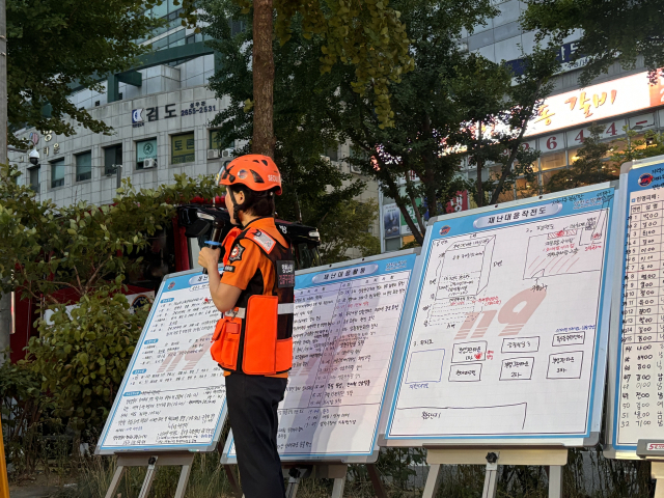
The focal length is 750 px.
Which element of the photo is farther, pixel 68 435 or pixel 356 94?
pixel 356 94

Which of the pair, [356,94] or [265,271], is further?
[356,94]

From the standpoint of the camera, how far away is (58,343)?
7035 millimetres

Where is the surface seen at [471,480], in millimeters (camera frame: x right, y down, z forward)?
(955, 1586, 5148)

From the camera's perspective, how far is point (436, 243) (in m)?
4.33

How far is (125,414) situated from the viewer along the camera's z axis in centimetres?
554

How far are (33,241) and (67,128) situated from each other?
1047 centimetres

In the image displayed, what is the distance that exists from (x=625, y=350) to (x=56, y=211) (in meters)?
6.48

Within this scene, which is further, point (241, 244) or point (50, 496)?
point (50, 496)

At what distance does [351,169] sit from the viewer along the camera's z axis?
4200cm

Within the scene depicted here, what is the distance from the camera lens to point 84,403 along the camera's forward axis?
7012 mm

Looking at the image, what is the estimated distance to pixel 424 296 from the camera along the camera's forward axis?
4195 millimetres

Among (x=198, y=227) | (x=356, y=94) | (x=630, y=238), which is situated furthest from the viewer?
(x=356, y=94)

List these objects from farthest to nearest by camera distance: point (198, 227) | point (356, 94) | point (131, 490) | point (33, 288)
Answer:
point (356, 94) → point (33, 288) → point (131, 490) → point (198, 227)

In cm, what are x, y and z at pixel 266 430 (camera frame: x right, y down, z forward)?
(-34, 94, 390)

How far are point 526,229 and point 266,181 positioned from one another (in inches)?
55.2

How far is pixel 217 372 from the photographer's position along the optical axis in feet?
16.7

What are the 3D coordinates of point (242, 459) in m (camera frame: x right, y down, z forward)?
(-0.47, 1.09, 3.91)

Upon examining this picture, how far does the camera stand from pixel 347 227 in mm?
30391

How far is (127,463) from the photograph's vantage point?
5383mm

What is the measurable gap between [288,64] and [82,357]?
12415 mm

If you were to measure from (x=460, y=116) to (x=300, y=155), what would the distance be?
476 cm

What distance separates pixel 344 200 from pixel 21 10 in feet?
35.3
